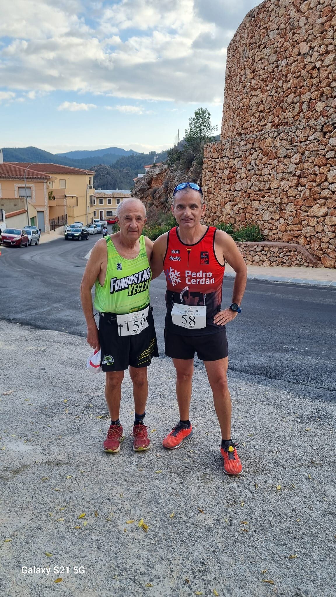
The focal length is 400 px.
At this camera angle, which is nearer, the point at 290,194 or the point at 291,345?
the point at 291,345

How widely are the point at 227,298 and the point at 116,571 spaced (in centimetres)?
732

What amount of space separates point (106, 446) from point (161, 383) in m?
1.39

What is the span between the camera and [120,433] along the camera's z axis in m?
3.21

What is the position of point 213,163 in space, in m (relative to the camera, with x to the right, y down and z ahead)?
(2.08, -6.13, 18.09)

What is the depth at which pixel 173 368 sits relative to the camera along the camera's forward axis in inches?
191

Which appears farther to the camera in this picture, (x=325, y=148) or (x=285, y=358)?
(x=325, y=148)

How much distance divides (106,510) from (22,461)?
34.2 inches

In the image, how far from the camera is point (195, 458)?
302 centimetres

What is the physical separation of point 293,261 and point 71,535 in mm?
13159

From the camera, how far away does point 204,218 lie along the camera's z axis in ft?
64.6

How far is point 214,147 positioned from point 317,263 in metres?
7.65

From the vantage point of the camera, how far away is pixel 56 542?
2221 mm

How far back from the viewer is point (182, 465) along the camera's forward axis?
2932mm

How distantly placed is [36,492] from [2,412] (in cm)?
127

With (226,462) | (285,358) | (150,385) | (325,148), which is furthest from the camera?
(325,148)

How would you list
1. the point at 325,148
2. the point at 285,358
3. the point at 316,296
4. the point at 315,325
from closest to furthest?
the point at 285,358 → the point at 315,325 → the point at 316,296 → the point at 325,148

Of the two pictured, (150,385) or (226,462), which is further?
(150,385)

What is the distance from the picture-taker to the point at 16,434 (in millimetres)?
3330

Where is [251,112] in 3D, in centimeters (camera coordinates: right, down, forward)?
(362, -801, 1712)

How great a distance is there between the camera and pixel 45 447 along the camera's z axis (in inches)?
124

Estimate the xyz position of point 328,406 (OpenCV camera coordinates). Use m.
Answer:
(1.53, 1.03, 3.78)

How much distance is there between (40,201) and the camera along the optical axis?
169 feet
